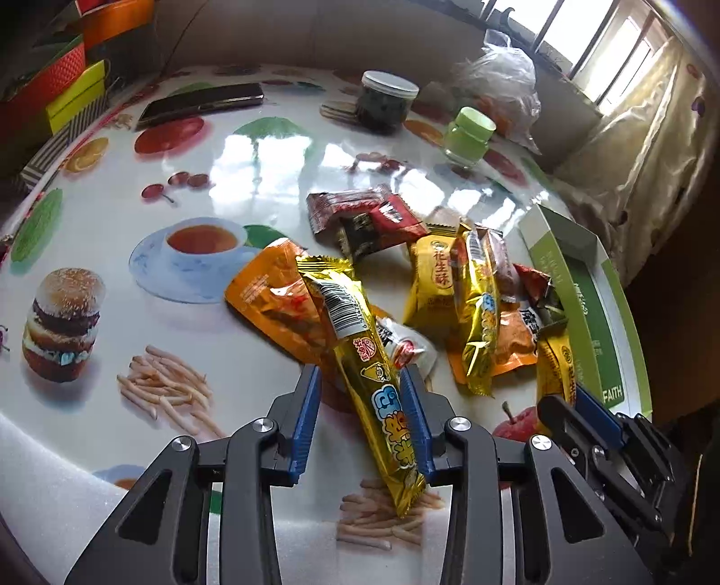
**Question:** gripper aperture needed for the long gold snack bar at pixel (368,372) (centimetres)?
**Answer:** About 2.4 centimetres

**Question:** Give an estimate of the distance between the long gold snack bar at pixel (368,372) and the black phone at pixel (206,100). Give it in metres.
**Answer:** About 0.353 metres

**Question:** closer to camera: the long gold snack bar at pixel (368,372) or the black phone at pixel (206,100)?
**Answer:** The long gold snack bar

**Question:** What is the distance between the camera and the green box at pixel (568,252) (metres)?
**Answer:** About 0.271 metres

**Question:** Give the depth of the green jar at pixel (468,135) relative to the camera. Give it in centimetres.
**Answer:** About 26.1 centimetres

